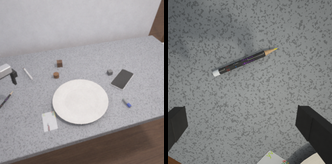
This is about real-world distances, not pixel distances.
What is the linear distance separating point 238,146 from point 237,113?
0.077 metres

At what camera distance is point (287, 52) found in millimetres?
187

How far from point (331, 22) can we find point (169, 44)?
0.882ft

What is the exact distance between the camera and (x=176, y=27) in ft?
0.558

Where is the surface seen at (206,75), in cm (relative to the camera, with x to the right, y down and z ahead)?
(-8.0, -1.1, 19.0)

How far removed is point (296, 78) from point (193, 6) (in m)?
0.209

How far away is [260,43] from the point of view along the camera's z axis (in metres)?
0.182

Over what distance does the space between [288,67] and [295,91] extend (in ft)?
0.152

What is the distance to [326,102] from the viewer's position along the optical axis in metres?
0.210

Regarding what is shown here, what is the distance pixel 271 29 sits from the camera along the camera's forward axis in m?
0.178

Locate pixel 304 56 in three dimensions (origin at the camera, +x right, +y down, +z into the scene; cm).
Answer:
(9.2, -4.3, 19.0)

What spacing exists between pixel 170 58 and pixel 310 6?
0.809ft

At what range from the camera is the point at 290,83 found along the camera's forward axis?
0.199 metres

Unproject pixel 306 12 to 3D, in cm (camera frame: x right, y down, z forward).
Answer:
(8.7, -10.7, 17.5)

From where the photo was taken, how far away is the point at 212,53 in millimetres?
182

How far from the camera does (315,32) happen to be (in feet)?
0.598

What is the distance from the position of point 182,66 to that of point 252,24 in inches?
5.60

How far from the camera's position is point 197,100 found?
0.654 feet
